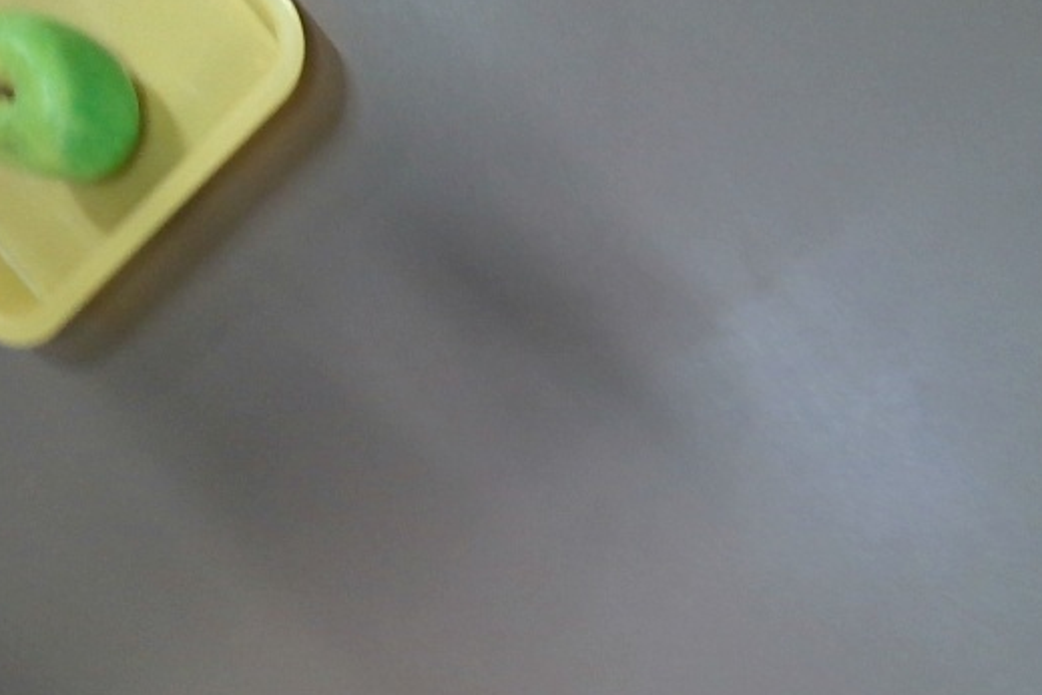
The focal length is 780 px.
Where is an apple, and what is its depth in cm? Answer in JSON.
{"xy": [41, 97], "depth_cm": 37.8}
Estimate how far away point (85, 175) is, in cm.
41.7
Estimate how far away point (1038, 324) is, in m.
0.397
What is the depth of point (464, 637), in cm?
47.1
